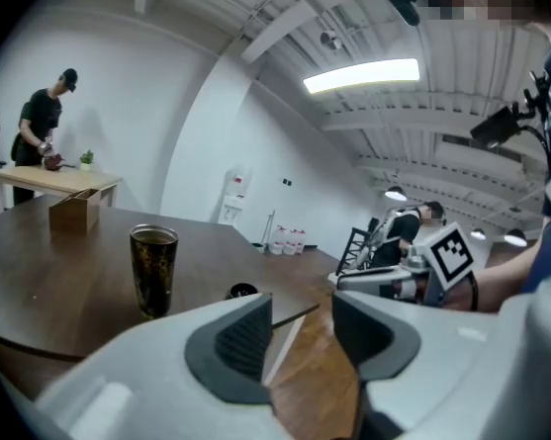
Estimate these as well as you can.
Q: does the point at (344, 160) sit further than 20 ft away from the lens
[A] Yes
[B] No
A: B
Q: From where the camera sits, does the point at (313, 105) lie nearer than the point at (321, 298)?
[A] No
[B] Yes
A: A
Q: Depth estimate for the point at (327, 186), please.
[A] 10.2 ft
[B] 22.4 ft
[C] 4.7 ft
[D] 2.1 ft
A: A
